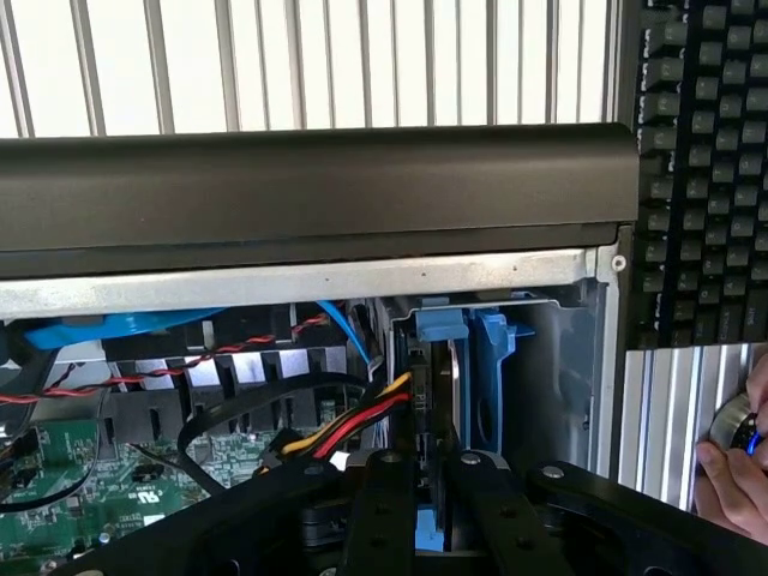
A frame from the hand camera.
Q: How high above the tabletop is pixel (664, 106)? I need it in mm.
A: approx. 41 mm
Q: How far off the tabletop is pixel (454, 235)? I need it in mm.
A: approx. 175 mm
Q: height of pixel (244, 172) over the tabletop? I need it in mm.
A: approx. 175 mm
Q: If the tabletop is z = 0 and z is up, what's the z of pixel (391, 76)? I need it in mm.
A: approx. 0 mm
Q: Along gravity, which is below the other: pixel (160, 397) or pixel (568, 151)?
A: pixel (160, 397)
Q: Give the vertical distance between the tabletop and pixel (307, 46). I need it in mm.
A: approx. 0 mm
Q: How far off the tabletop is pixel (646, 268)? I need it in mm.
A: approx. 39 mm
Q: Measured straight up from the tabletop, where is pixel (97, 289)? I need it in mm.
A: approx. 175 mm
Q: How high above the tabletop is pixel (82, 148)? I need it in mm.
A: approx. 171 mm
